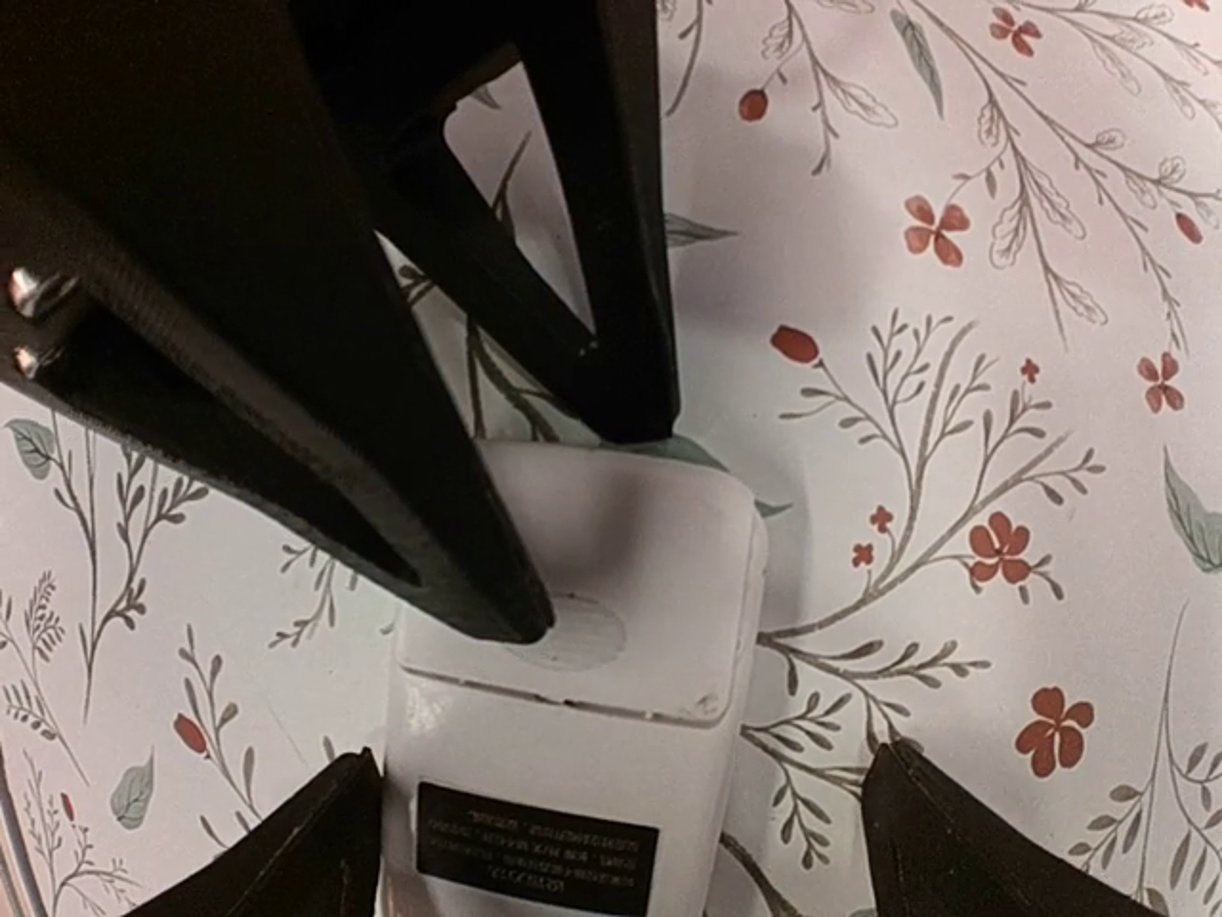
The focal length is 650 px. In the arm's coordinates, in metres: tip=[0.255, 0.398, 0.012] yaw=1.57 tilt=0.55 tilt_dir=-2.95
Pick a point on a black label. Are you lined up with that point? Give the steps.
Black label: pixel (493, 845)
Spot straight below the gripper: (622, 791)
Error right in the image ≈ -0.018 m
Error up in the image ≈ -0.006 m
Image right, in the arm's axes = (cos(yaw), sin(yaw)) = (cos(1.57), sin(1.57)) = (0.001, 1.000)
Image up, in the arm's axes = (-sin(yaw), cos(yaw)) = (-1.000, 0.001)
Move = error right × image right + error up × image up = -0.018 × (0.001, 1.000) + (-0.006) × (-1.000, 0.001) = (0.006, -0.018) m
Goal = tip + move = (0.255, 0.398) + (0.006, -0.018) = (0.261, 0.380) m
Length of the move = √(0.006² + (-0.018)²) = 0.019 m
Lined up (within 0.02 m)? 0.019 < 0.02, so yes
